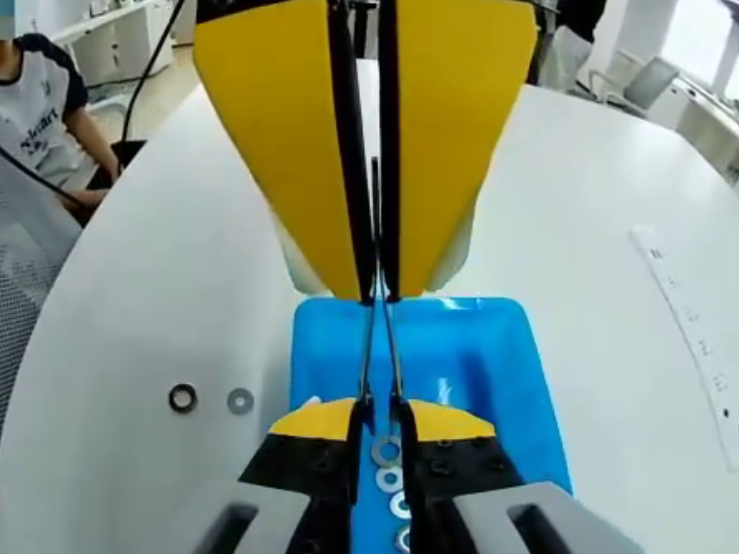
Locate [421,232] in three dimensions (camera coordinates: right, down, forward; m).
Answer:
(0.008, -0.007, 0.051)

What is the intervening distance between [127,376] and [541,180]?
43.2 cm

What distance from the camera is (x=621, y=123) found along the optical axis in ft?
1.838

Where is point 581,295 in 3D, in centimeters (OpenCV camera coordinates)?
(17.7, 1.9, 25.7)

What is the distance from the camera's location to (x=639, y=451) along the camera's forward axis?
0.557ft

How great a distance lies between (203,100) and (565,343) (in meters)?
0.532

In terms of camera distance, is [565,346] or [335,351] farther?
[565,346]

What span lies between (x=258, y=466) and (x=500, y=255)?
10.04 inches

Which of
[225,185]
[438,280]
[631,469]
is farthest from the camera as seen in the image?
[225,185]

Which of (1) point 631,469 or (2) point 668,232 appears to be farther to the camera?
(2) point 668,232

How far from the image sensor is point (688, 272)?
285 mm

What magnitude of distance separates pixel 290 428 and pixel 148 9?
343.9 cm

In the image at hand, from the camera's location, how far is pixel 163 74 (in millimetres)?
2365

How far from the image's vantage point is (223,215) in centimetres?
28.0

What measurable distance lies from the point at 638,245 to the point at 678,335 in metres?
0.117

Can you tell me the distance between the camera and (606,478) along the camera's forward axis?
161mm

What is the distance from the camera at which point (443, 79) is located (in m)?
0.041

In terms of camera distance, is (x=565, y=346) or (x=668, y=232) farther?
(x=668, y=232)

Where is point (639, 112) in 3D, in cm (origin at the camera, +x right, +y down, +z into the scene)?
(150.2, -87.8, 136.1)

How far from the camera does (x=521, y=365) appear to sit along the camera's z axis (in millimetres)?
169

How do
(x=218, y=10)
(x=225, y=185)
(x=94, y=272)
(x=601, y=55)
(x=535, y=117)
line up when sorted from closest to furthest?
(x=218, y=10) < (x=94, y=272) < (x=225, y=185) < (x=535, y=117) < (x=601, y=55)

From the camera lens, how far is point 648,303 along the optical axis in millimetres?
255

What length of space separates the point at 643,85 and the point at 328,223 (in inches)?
89.22
